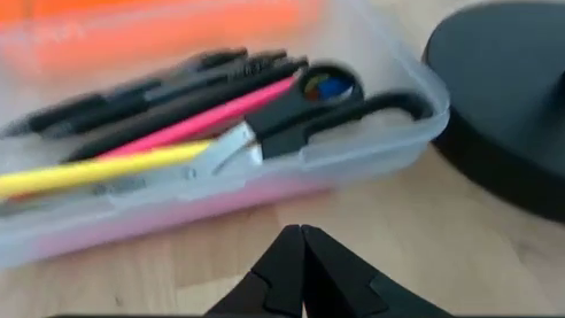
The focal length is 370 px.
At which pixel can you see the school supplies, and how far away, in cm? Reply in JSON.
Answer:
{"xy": [183, 126], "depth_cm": 18.0}

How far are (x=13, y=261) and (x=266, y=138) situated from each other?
12.0 centimetres

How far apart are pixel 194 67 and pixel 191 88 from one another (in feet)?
0.071

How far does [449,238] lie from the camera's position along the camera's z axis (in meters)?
0.164

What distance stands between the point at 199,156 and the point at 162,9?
0.417ft

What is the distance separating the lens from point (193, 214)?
0.160 metres

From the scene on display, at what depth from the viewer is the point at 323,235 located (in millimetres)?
97

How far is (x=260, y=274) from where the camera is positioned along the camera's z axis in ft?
0.236

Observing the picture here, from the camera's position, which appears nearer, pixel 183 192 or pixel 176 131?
pixel 183 192

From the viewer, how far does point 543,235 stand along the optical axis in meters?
0.165

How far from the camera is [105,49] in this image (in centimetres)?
24.2

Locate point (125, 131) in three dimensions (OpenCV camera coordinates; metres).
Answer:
(-0.076, -0.013, 0.176)

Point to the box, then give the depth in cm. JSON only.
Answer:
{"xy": [182, 196], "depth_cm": 15.1}

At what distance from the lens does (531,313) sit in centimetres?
14.4

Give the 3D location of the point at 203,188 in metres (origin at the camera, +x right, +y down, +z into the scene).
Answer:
(-0.033, 0.013, 0.154)

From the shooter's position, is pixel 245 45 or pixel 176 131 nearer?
pixel 176 131

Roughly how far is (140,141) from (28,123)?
6.7cm

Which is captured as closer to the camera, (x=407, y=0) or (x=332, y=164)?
(x=332, y=164)

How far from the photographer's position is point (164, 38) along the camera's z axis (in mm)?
251
